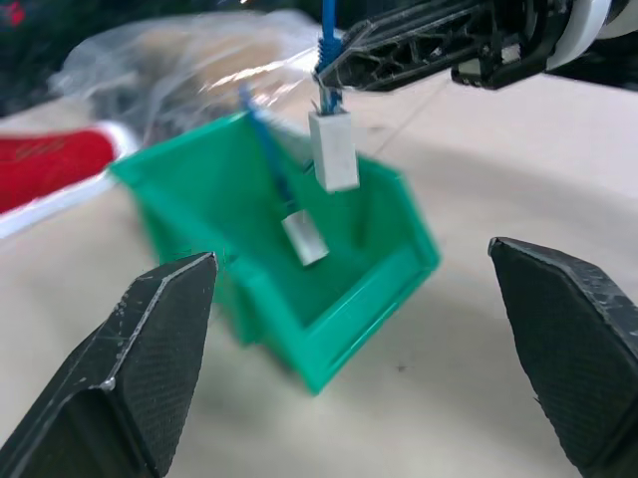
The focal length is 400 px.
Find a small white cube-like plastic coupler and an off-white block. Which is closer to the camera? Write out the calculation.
Small white cube-like plastic coupler: at (335, 149), depth ≈ 18.1 cm
Off-white block: at (304, 239), depth ≈ 27.4 cm
Depths: 18.1 < 27.4
Answer: small white cube-like plastic coupler
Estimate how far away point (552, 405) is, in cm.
7.5
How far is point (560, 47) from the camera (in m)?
0.148
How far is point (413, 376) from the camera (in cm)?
21.2
